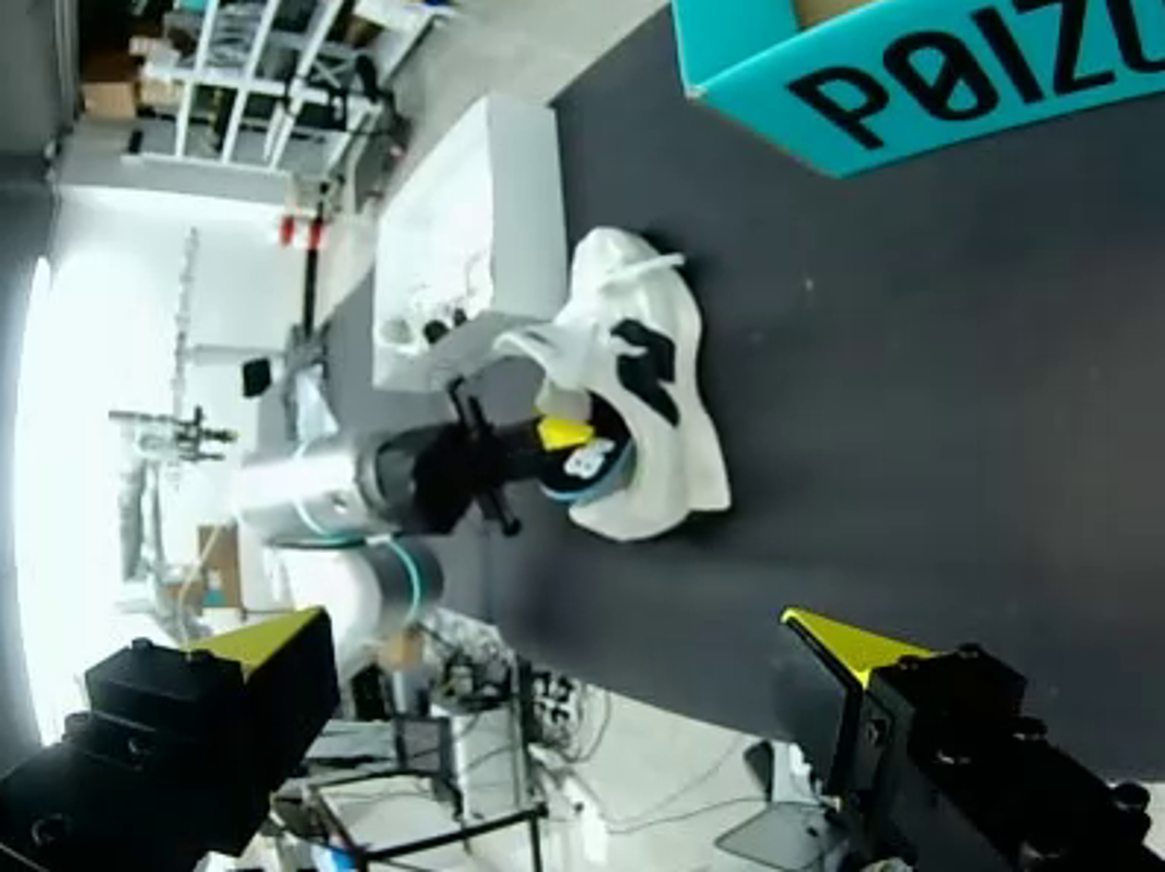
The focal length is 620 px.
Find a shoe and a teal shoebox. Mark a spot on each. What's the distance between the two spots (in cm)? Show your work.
Shoe: pixel (623, 342), depth ≈ 50.5 cm
Teal shoebox: pixel (949, 39), depth ≈ 22.6 cm
Difference across the image ≈ 19.4 cm
Depth difference = 50.5 - 22.6 = 27.9 cm
Straight-line distance = √(difference across the image² + depth difference²) = √(19.4² + 27.9²) = 34.0 cm
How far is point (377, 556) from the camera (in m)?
0.580
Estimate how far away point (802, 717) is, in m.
0.089
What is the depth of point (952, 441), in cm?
33.4
